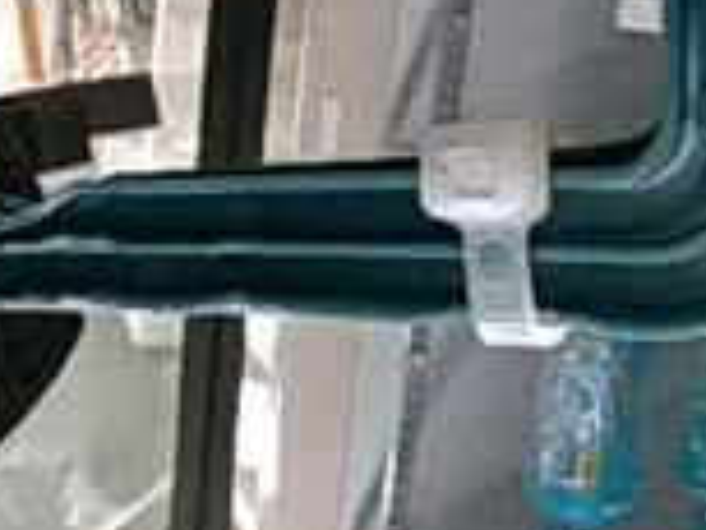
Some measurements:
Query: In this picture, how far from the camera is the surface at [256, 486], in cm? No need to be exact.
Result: 67 centimetres
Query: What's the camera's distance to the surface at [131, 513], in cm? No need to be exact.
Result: 71 centimetres
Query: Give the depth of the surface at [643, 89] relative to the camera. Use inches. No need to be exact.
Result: 27 inches
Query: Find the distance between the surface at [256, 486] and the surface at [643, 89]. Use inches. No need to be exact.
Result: 15 inches
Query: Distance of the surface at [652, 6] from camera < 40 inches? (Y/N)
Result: Y
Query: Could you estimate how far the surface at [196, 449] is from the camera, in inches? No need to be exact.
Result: 25 inches
